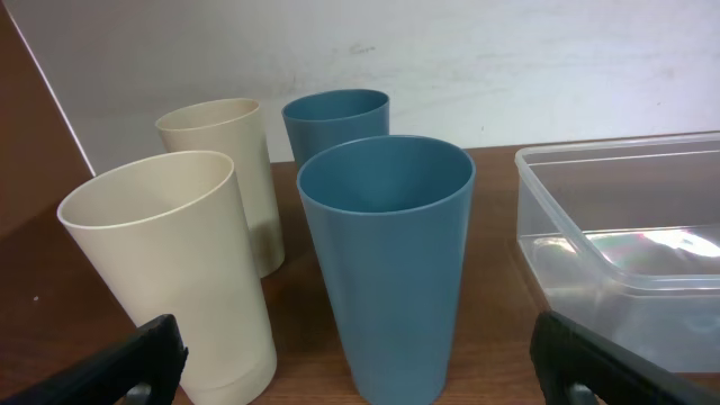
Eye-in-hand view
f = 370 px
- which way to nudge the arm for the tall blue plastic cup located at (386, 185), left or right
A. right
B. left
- A. right
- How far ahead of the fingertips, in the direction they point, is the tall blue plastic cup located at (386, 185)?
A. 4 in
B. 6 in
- B. 6 in
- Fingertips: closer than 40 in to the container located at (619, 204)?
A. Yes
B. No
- A. Yes
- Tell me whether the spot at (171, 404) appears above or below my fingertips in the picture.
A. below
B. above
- A. below
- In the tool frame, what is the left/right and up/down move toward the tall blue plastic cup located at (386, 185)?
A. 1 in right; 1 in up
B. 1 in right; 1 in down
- B. 1 in right; 1 in down
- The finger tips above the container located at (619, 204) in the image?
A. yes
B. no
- B. no
